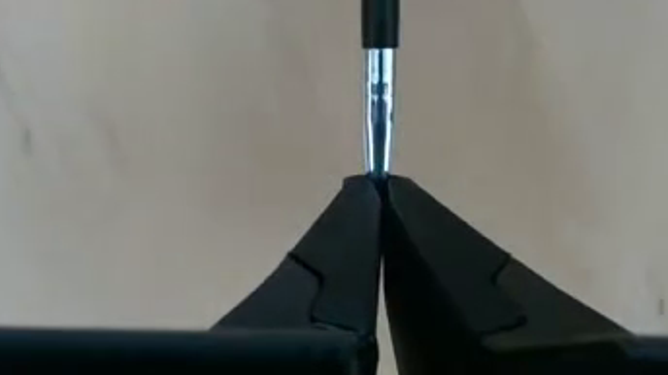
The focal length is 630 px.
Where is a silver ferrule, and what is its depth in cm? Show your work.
Location: (377, 90)
Opposite edges: (379, 49), (379, 175)
Size in the image = 175 - 49 = 126 px
Physical size ≈ 2.1 cm
Depth = focal length * physical size / size in the image = 630 * 2.1 / 126 = 10.5 cm
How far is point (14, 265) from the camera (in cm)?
14.2
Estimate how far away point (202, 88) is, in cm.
13.9
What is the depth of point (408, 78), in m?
0.141
